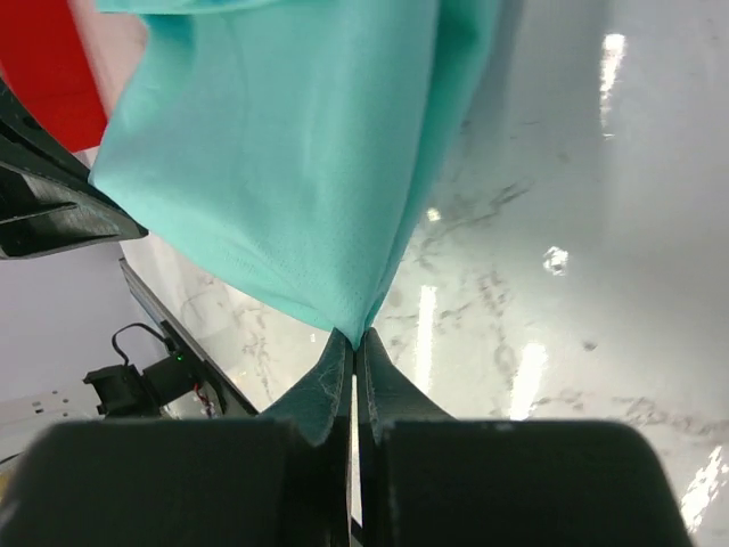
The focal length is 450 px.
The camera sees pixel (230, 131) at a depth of 17.5 cm.
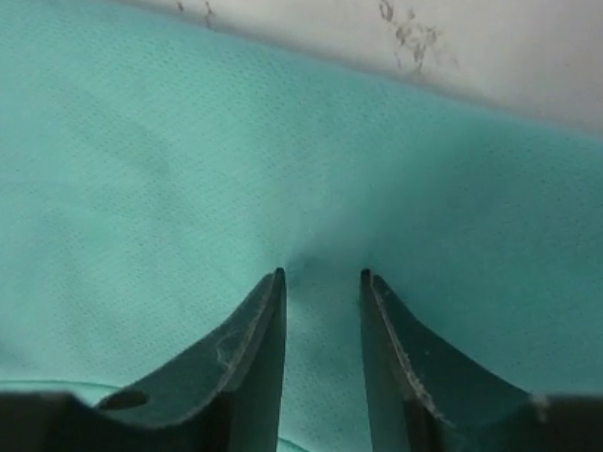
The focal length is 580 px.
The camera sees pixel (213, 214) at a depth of 15.6 cm.
